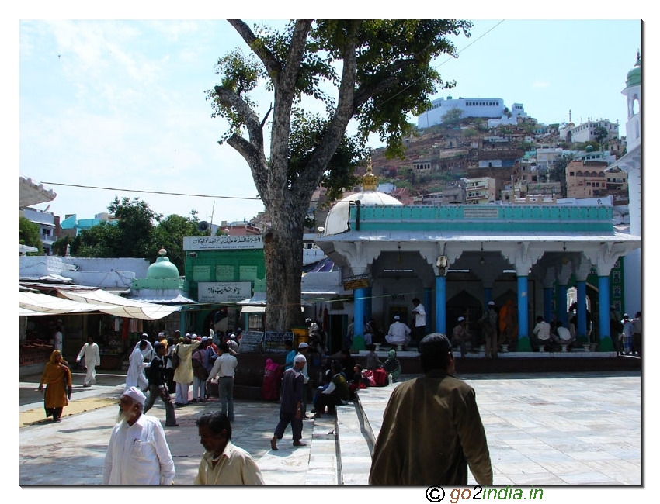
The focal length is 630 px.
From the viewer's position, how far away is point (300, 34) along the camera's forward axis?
12656 millimetres

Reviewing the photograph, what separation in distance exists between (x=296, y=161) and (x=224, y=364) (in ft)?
23.6

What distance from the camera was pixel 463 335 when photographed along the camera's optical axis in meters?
15.1

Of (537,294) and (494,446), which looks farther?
(537,294)

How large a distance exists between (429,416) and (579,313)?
49.8 ft

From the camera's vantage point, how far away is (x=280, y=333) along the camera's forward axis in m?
13.9

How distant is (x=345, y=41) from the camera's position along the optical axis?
12867 millimetres

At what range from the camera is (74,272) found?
26.0 meters

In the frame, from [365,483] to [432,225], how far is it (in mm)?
10968

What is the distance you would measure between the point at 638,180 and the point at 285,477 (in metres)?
18.0

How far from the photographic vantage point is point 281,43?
14008 mm

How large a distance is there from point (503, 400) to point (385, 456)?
24.2 ft

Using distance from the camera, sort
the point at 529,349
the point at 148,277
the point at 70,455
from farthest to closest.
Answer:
the point at 148,277
the point at 529,349
the point at 70,455

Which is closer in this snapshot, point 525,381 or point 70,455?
point 70,455

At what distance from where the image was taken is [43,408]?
1233 centimetres

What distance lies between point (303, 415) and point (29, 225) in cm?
4188

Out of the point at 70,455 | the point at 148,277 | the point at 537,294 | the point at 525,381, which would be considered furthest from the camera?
the point at 148,277

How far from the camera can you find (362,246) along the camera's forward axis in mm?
15594

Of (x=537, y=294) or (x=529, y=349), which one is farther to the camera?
(x=537, y=294)

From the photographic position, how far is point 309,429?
10.1 meters

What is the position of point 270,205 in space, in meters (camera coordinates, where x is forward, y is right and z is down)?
(14.05, -1.33, -1.05)

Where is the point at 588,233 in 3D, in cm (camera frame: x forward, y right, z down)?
(1598, 659, -48)

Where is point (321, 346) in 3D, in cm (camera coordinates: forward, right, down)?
(1490, -21, 224)
